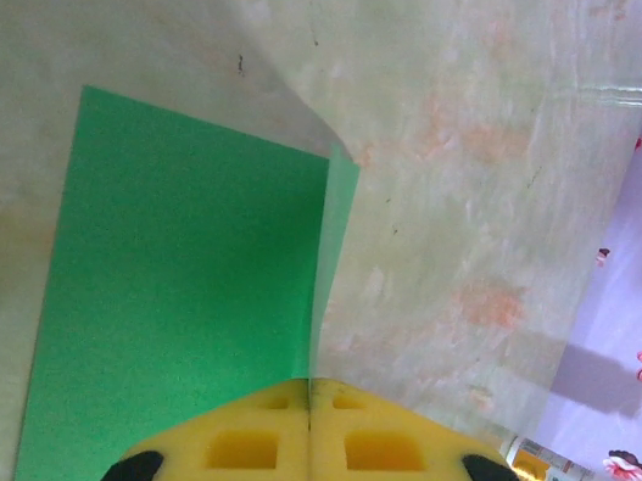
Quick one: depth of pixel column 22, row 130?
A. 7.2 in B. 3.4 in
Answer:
B
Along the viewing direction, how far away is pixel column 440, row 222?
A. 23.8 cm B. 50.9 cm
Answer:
A
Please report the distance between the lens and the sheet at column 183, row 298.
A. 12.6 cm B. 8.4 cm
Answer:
A
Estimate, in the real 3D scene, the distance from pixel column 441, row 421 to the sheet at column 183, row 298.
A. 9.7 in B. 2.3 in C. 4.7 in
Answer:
A
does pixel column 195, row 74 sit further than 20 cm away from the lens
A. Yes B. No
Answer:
B
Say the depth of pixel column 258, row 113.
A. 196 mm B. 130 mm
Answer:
B
